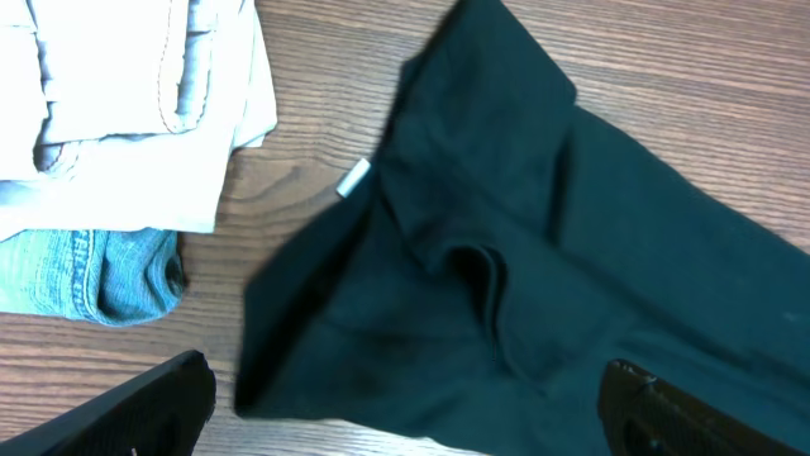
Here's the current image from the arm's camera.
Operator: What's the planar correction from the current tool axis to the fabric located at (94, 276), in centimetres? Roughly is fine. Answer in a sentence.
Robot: To line the gripper up with the fabric located at (94, 276) in its own frame, it should move 15 centimetres left and 4 centimetres down.
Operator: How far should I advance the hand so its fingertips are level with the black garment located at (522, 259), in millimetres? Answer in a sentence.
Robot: Depth-wise, along the approach, the black garment located at (522, 259) lies in front of the fingers by 154 millimetres.
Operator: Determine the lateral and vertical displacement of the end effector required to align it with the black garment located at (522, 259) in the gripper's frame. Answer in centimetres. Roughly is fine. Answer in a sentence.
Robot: To line the gripper up with the black garment located at (522, 259) in its own frame, it should move 7 centimetres right and 6 centimetres down.
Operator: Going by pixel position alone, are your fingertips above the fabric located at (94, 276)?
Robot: No.
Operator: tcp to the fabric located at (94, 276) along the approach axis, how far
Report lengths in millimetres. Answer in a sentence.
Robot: The gripper's remaining advance to be level with the fabric located at (94, 276) is 100 millimetres.
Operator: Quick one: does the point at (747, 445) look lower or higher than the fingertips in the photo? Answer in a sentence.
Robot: In the photo, the point at (747, 445) appears lower than the fingertips.
